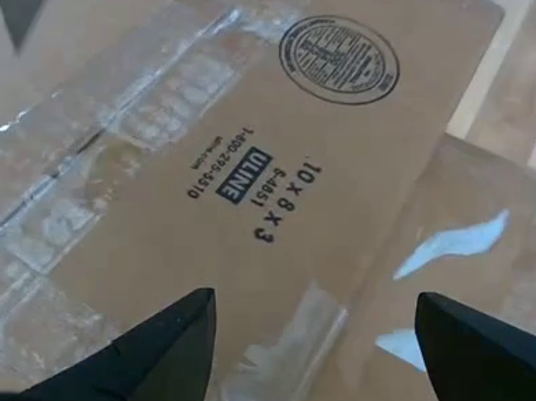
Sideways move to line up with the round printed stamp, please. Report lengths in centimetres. right: 2.2 centimetres
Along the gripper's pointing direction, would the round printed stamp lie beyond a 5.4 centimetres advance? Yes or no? yes
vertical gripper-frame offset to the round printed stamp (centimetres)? up: 6.1 centimetres
